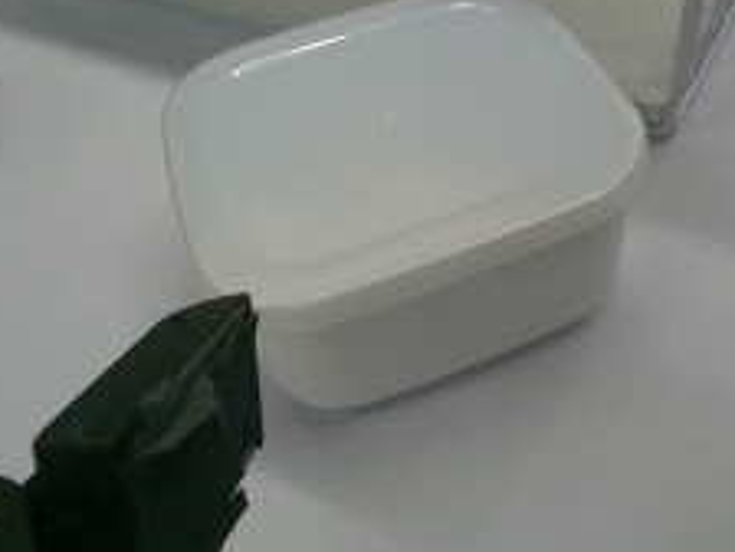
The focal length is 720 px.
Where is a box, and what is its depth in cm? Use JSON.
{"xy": [398, 182], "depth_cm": 18.6}
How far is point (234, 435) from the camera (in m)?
0.086
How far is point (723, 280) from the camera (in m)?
0.237
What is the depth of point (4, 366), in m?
0.245
